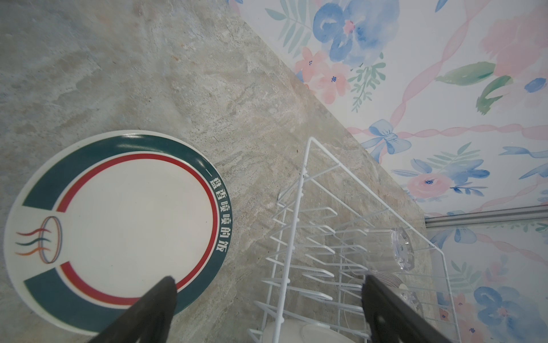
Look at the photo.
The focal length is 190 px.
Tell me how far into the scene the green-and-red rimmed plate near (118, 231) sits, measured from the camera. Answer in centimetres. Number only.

19.0

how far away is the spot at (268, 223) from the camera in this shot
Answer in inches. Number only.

11.9

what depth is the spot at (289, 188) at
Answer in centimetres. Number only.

34.0

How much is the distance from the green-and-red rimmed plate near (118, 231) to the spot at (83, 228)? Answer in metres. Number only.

0.026

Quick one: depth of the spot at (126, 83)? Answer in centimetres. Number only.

23.1

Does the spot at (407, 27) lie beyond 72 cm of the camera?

no

